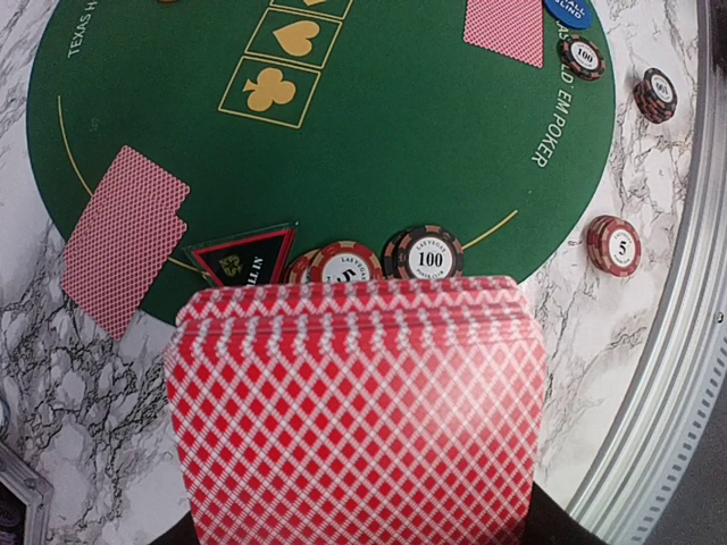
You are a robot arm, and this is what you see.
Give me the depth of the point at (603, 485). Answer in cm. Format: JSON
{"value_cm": 23.8}
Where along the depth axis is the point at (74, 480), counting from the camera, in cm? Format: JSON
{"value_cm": 19.8}
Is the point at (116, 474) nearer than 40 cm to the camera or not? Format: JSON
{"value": true}
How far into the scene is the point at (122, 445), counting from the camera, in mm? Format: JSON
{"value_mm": 204}
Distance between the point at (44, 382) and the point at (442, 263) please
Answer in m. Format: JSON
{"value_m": 0.286}
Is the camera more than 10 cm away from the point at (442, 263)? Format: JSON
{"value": true}
